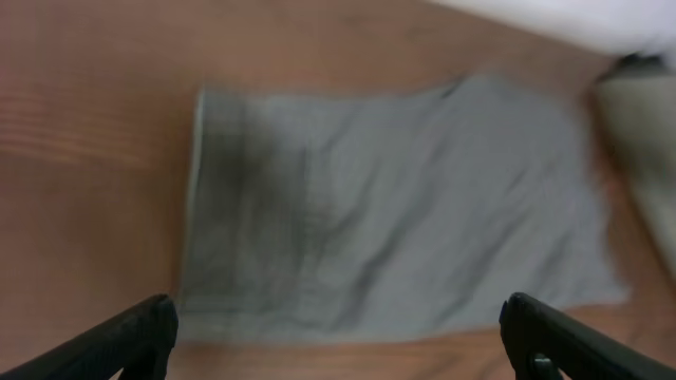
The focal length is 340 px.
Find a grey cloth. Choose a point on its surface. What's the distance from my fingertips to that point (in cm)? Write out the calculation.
Where the fingertips would meet: pixel (337, 312), depth: about 9.5 cm
Grey cloth: pixel (391, 207), depth: about 37.7 cm
Ahead = object depth - fingertip depth = 37.7 - 9.5 = 28.2 cm
Right of the fingertips: about 5.7 cm
Down from the fingertips: about -1.5 cm
Total distance = sqrt(ahead^2 + right^2 + down^2) = sqrt(28.2^2 + 5.7^2 + (-1.5)^2) = 28.8 cm
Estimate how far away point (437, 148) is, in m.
0.433
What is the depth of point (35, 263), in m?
0.252
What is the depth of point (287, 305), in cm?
30.1
